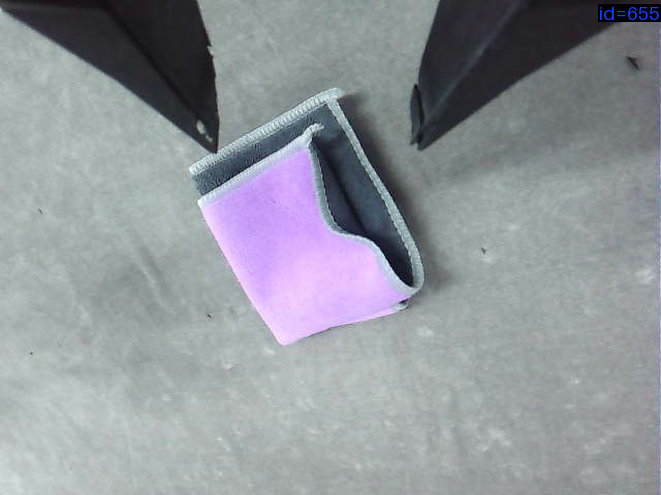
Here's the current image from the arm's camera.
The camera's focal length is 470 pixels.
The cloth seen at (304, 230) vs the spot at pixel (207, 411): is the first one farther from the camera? no
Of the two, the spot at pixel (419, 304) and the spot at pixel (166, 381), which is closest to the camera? Looks like the spot at pixel (419, 304).
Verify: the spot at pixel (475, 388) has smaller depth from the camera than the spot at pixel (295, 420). yes
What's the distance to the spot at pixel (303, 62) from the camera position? Approximately 26.5 cm.
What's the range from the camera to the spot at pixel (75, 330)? About 45.3 cm from the camera.
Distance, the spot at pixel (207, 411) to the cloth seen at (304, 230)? Around 23.9 cm.
